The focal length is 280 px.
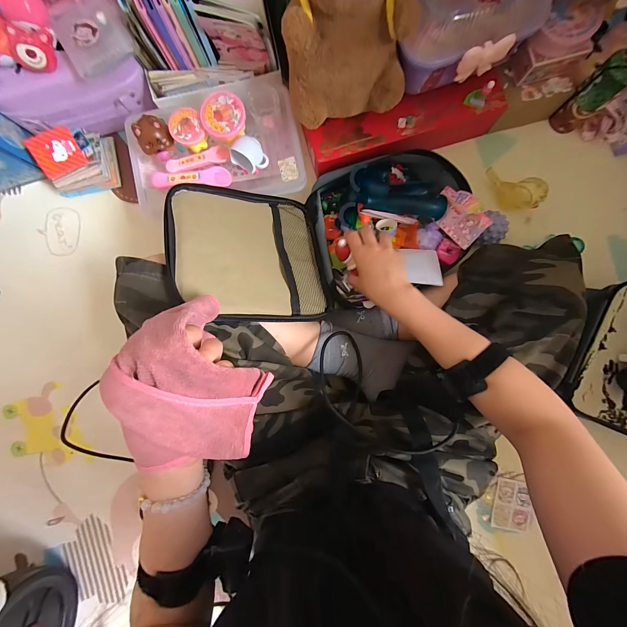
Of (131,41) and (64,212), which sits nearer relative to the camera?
(131,41)

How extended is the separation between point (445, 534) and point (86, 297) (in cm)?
68.3

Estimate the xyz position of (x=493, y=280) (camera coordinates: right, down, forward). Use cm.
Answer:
(24.9, -4.6, 39.4)

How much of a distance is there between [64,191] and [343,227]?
1.682ft

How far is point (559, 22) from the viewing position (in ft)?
1.350

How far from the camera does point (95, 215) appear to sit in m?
0.544

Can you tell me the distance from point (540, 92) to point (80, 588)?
4.021ft

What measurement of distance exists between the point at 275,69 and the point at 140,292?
420 mm

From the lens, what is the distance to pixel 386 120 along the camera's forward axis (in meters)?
0.466

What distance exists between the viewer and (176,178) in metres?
0.462

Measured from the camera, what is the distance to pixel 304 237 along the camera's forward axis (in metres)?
0.485

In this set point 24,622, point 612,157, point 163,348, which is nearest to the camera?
point 163,348

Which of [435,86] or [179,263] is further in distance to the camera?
[435,86]

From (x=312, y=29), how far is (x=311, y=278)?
30.1 centimetres

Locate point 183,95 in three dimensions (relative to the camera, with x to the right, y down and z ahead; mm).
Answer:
(-212, -356, 463)

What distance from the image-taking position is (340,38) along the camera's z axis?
0.346m

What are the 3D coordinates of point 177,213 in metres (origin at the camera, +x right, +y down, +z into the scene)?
(-0.190, -0.139, 0.397)

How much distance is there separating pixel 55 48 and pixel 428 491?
779 mm

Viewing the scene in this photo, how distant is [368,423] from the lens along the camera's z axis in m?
0.396

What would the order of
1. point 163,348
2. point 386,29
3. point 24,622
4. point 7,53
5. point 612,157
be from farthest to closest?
point 612,157
point 24,622
point 7,53
point 386,29
point 163,348

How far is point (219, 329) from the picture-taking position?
1.184ft

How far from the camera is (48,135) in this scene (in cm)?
48.0

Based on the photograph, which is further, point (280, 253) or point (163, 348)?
point (280, 253)
